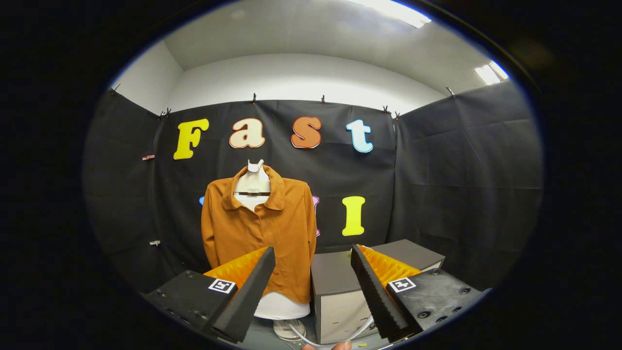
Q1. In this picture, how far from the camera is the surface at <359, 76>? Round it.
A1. I'd say 119 cm.

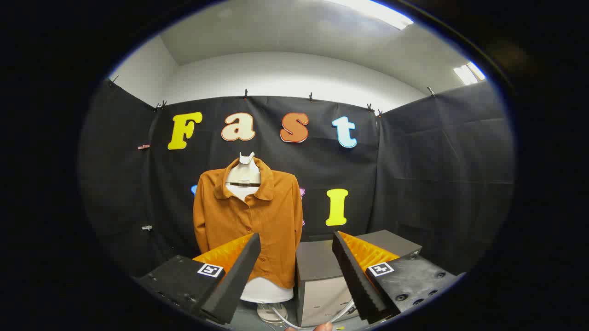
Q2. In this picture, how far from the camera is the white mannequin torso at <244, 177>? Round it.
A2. I'd say 53 cm.

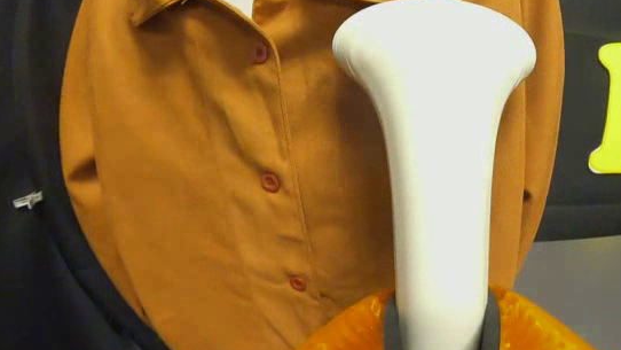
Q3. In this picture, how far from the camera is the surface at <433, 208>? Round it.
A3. I'd say 11 cm.

